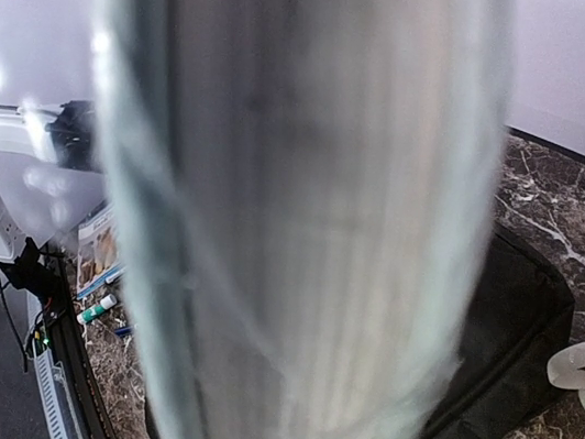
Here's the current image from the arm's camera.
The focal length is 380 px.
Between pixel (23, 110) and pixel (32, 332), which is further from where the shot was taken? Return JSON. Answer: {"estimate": "pixel (32, 332)"}
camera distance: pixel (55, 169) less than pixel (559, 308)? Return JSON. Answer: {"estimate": false}
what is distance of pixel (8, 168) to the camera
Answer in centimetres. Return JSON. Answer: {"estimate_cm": 69.4}
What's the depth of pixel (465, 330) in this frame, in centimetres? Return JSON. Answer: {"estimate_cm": 29.0}
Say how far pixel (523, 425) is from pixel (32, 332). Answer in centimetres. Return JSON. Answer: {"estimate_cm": 81.4}
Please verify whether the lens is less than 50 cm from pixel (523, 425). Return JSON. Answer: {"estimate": true}
